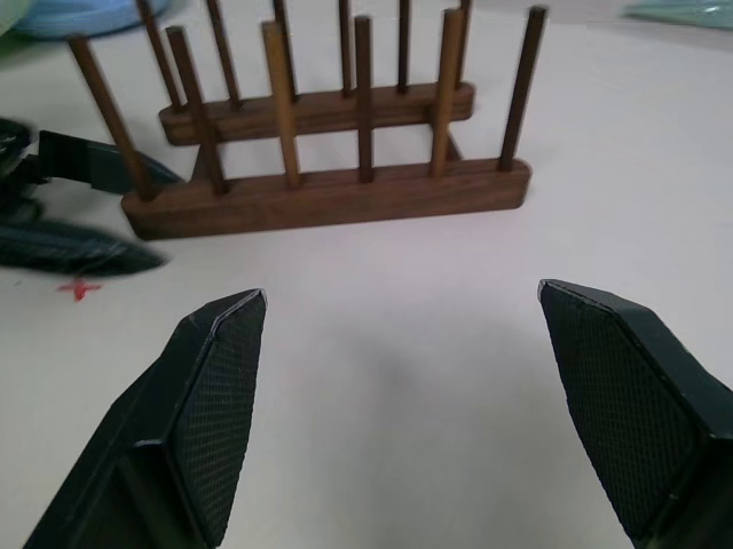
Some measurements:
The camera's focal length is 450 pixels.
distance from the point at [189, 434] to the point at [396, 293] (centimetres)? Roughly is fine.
15 cm

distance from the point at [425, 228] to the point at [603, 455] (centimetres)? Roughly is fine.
17 cm

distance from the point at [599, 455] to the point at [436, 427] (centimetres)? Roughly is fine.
8 cm

